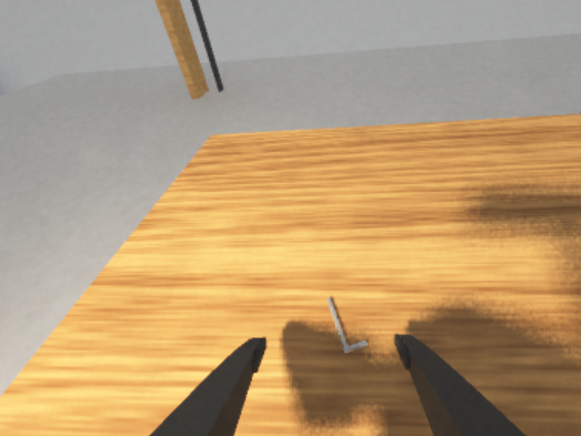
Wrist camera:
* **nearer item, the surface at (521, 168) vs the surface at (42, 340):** The surface at (521, 168)
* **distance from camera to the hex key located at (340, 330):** 16.9 centimeters
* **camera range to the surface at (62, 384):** 18.4 centimeters
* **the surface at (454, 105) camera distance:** 202.5 centimeters
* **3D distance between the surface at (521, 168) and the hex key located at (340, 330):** 25.3 centimeters
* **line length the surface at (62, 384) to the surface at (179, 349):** 6.3 centimeters
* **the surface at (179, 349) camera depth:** 18.5 centimeters
